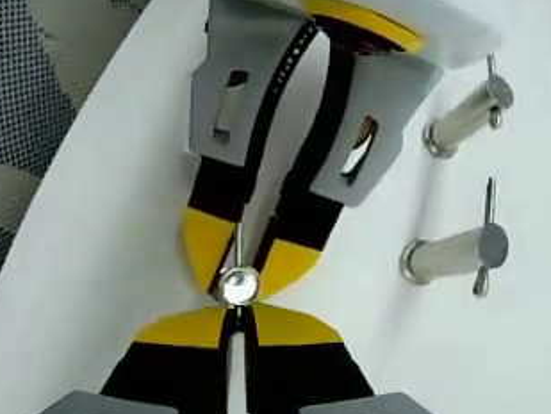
Seen from the camera, point (480, 177) lies at a depth of twenty-two centimetres.
The z-distance from the camera to point (68, 191) is eighteen centimetres.
Looking through the camera, point (501, 304) is about twenty centimetres away.
Measured from the camera, the farther of point (88, 402) and point (9, 293) is point (9, 293).
